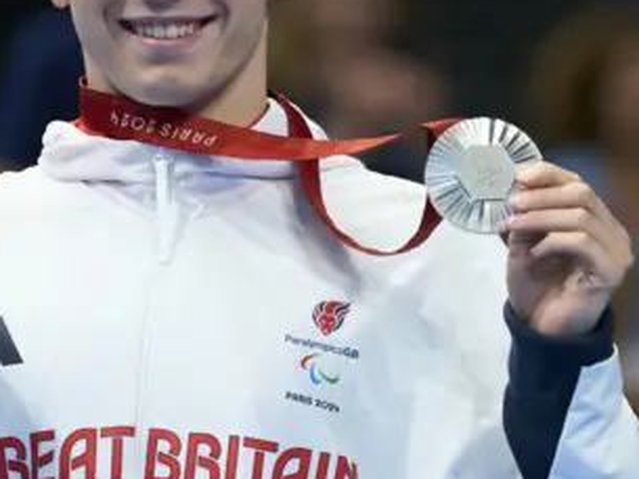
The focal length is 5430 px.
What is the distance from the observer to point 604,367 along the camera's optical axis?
6.39 meters

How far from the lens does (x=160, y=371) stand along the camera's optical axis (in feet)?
21.8

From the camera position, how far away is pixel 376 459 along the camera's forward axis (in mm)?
6706

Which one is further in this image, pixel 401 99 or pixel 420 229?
pixel 401 99

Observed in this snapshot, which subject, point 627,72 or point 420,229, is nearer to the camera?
point 420,229

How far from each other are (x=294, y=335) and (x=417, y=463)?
0.22 m

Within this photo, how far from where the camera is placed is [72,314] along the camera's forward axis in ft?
22.1

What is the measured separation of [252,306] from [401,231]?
1.02 feet

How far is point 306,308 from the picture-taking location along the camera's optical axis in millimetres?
6819

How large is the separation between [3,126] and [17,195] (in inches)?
197

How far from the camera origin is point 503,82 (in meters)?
17.9

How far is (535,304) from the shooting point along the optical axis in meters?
6.42

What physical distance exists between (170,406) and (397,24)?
724cm

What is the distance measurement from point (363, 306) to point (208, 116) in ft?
1.04

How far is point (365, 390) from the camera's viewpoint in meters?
6.76

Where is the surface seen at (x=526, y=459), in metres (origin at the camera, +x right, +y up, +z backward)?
(0.25, -0.26, -6.47)

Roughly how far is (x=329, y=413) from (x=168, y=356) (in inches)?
8.6

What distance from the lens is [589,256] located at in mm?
6252

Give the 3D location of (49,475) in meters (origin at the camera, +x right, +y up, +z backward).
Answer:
(-0.33, -0.29, -6.62)

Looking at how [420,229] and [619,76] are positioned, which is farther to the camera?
[619,76]

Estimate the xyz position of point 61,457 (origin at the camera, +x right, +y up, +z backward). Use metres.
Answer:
(-0.31, -0.27, -6.63)
